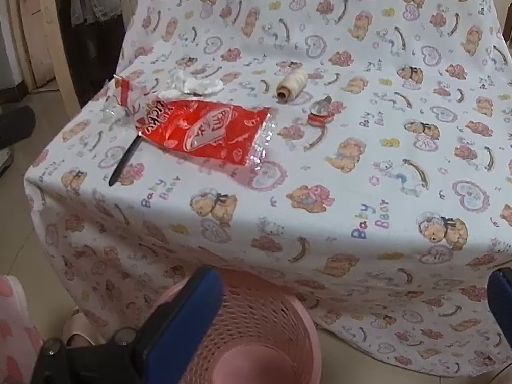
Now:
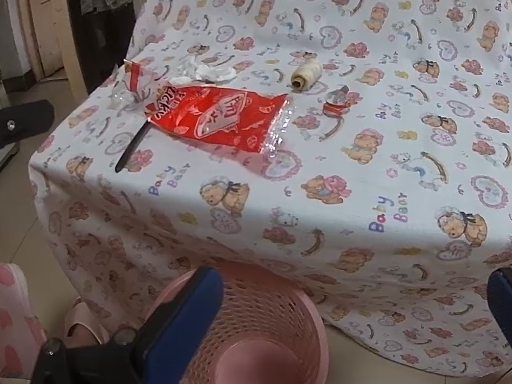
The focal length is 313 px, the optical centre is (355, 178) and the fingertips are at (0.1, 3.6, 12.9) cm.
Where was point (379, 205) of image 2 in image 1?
[361, 213]
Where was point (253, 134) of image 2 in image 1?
[239, 147]
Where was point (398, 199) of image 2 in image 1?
[380, 206]
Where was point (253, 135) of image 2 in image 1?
[238, 148]
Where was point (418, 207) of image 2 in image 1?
[399, 213]
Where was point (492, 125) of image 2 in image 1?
[475, 129]
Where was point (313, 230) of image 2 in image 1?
[298, 238]
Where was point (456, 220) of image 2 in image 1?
[436, 225]
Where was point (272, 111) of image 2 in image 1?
[256, 124]
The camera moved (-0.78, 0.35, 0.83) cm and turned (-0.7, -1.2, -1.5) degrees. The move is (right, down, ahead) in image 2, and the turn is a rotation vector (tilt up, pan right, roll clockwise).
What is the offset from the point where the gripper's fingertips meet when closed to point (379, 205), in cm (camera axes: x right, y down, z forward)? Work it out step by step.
Same point in image 1: (361, 213)
Lens distortion: small
Corrected for the turn = (361, 213) rotated by (0.7, 1.2, 1.5) degrees = (367, 209)
Shift in x = 367 - 379 = -12 px
Pixels from centre = 367 - 355 = 12 px
Depth = (focal length · move right - pixels from centre · move ahead) / shift = (313 · (-0.78) - 12 · 0.83) / (-12) = (-244.14 - 9.96) / (-12) = -254.1 / (-12) = 21.2 cm
Right of the camera = (x - centre x) · depth / focal length = (379 - 355) · 21.2 / 313 = 1.6 cm
Down from the camera = (y - centre y) · depth / focal length = (205 - 178) · 21.2 / 313 = 1.8 cm
From the fingertips = (right, down, depth) - fingertips = (1.6, 1.8, 21.2) - (0.1, 3.6, 12.9) = (1.5, -1.8, 8.3) cm
Would closing now pinch that exact spot? no
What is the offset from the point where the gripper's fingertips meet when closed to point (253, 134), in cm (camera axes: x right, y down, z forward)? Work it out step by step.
Same point in image 1: (239, 147)
Lens distortion: small
Corrected for the turn = (239, 147) rotated by (0.7, 1.2, 1.5) degrees = (247, 140)
Shift in x = 247 - 253 = -6 px, too small to triangulate
Depth ≈ 20.5 cm
Right of the camera ≈ -7.0 cm
Down from the camera ≈ -3.0 cm
From the fingertips = (right, down, depth) - fingertips = (-7.0, -3.0, 20.5) - (0.1, 3.6, 12.9) = (-7.1, -6.6, 7.6) cm
Would closing now pinch that exact spot? no
